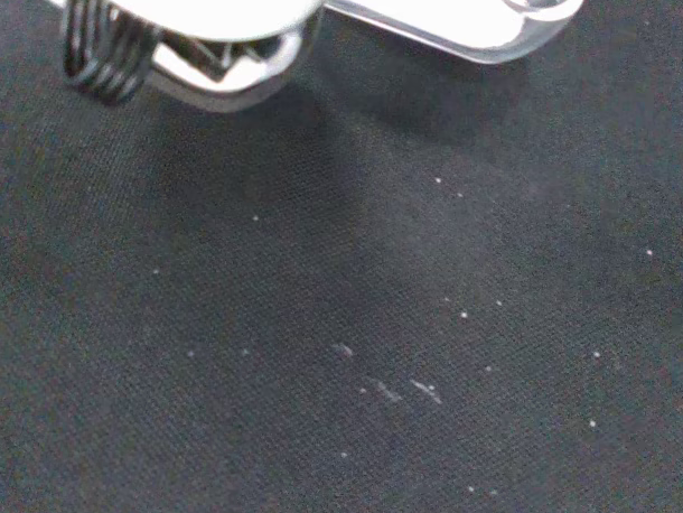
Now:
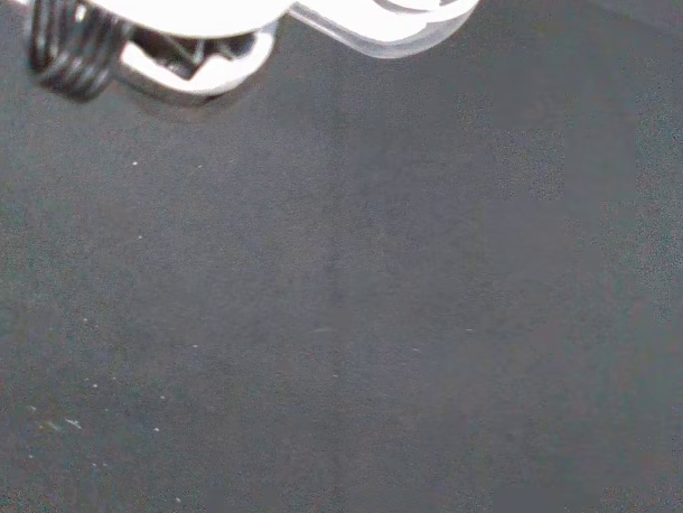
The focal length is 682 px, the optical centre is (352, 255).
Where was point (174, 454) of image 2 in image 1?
[617, 475]
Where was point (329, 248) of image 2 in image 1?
out of view
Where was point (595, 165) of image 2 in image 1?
out of view
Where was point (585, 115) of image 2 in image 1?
out of view
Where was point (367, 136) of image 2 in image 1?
out of view
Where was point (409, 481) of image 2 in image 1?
out of view
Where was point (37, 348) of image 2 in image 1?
[345, 227]
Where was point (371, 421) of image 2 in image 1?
out of view
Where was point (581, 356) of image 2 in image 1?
out of view
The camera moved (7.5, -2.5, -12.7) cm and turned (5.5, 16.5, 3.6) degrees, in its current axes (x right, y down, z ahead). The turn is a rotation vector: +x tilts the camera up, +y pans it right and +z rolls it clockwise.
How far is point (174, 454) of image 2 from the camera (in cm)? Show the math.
Same point in image 1: (617, 475)
Lens distortion: small
Corrected for the turn = (617, 475) rotated by (-5.5, -16.5, -3.6) degrees = (428, 521)
Shift in x = 428 - 174 = 254 px
Pixels from centre = 428 - 352 = 76 px
Depth = (focal length × move right - pixels from centre × move ahead) / shift = (682 × 7.5 - 76 × (-12.7)) / 254 = (5115 - (-965.2)) / 254 = 6080.2 / 254 = 23.9 cm
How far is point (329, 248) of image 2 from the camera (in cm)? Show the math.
Same point in image 1: out of view, so can't triangulate
Depth by eye ≈ 31.1 cm
